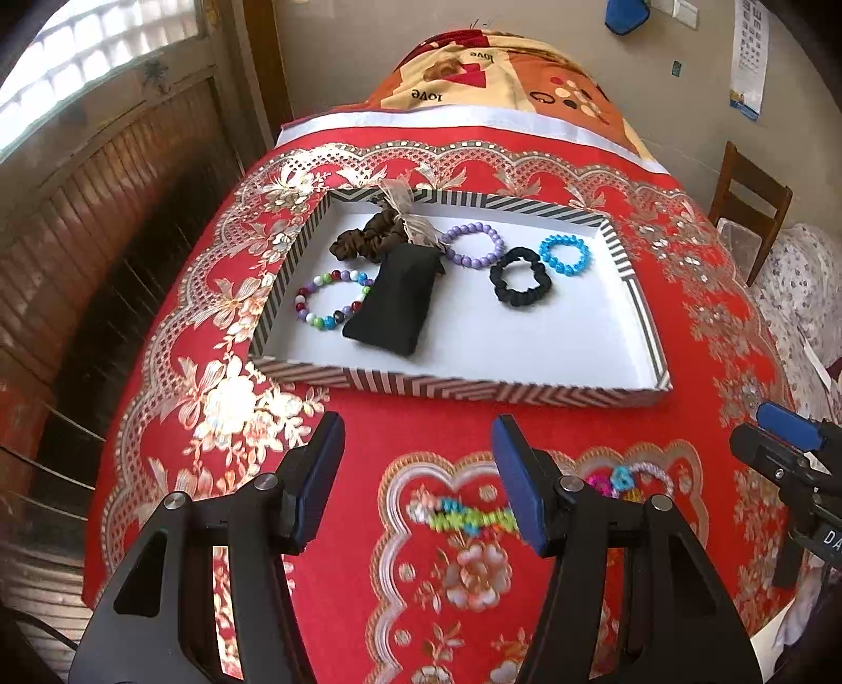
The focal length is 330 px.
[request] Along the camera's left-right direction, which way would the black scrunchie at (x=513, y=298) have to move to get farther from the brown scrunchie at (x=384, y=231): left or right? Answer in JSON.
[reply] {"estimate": "right"}
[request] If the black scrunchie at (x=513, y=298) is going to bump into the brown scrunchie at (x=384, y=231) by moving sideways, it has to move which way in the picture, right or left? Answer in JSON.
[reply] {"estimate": "left"}
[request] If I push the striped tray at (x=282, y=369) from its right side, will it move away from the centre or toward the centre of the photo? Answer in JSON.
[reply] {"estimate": "away from the centre"}
